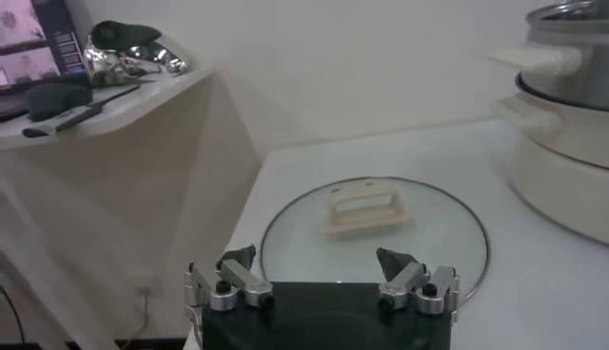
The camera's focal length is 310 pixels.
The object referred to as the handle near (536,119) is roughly 0.075 m long.
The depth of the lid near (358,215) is 0.386 m.
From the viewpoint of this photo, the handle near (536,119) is 0.320 m away.
